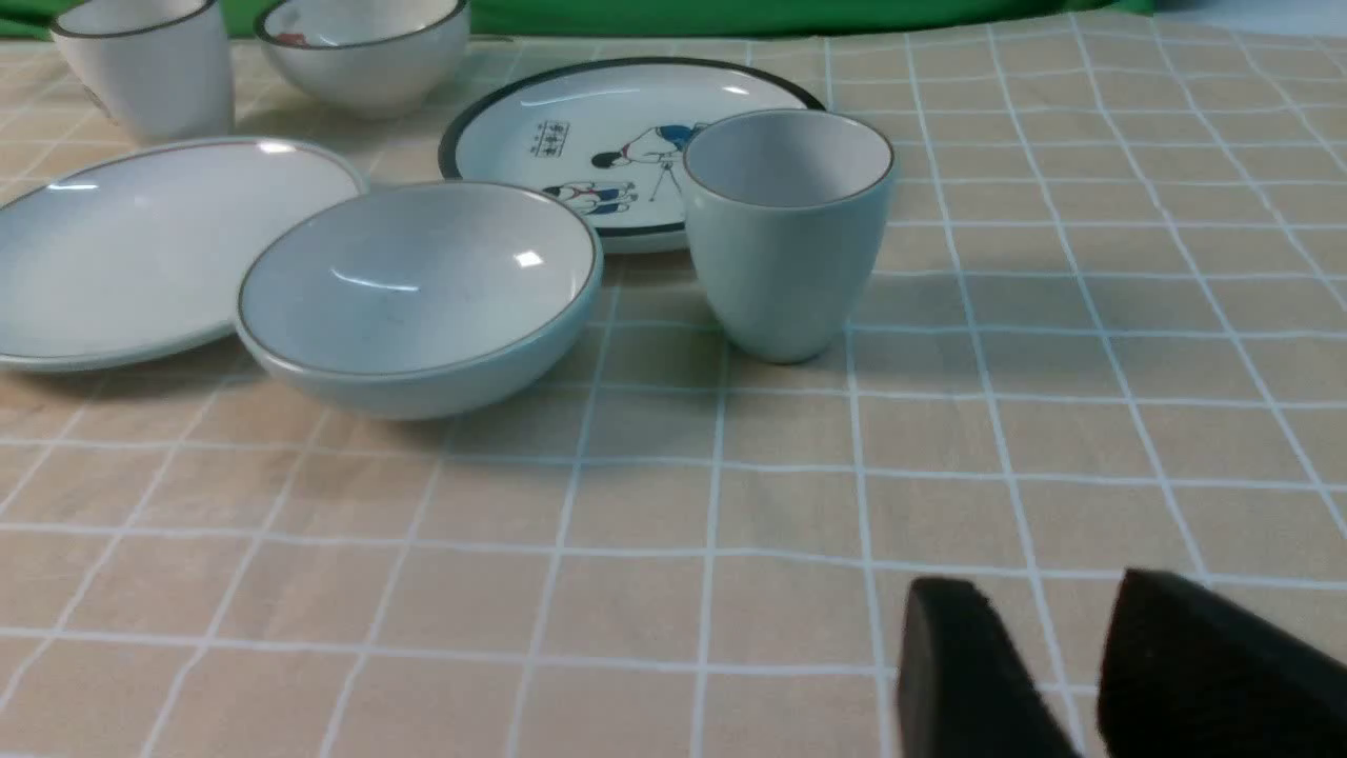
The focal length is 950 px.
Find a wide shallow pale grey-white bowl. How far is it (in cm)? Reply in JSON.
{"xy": [420, 295], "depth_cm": 39.6}
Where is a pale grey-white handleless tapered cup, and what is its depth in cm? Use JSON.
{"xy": [785, 232], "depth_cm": 31.1}
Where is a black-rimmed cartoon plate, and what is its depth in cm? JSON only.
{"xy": [589, 137], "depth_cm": 50.5}
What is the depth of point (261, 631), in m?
0.283
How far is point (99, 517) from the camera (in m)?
0.320
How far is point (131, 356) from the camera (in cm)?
35.4
